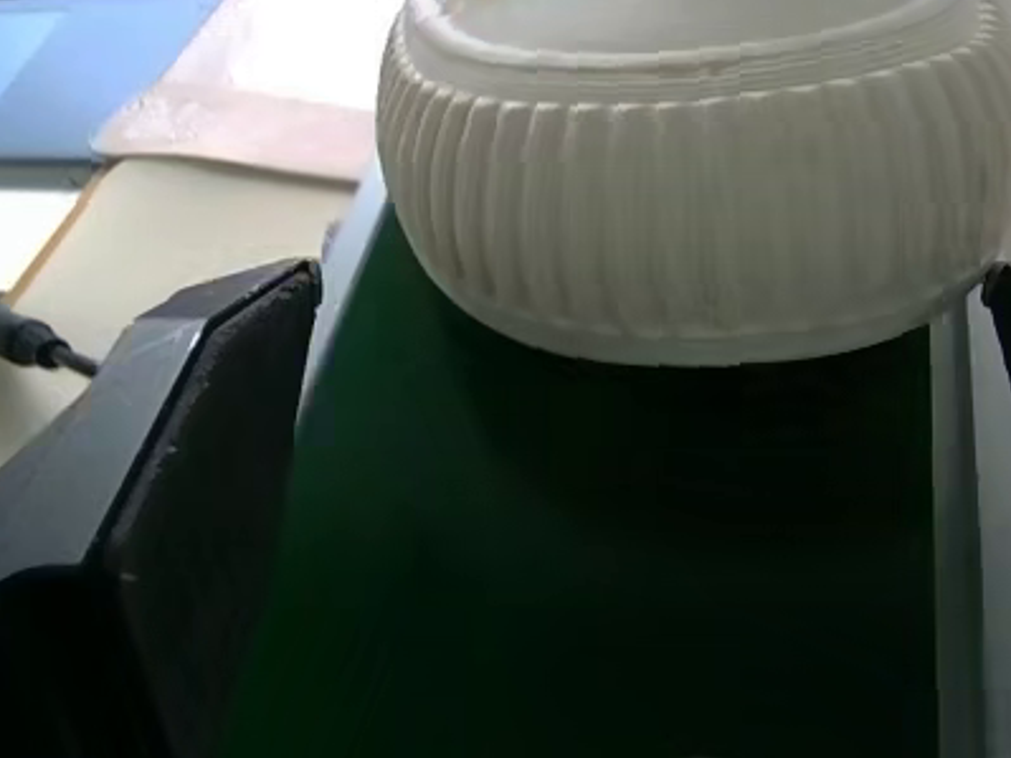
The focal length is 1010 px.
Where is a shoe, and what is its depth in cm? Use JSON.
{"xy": [705, 110], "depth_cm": 9.6}
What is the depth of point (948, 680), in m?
0.093
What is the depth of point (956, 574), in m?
0.098
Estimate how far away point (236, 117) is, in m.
0.279
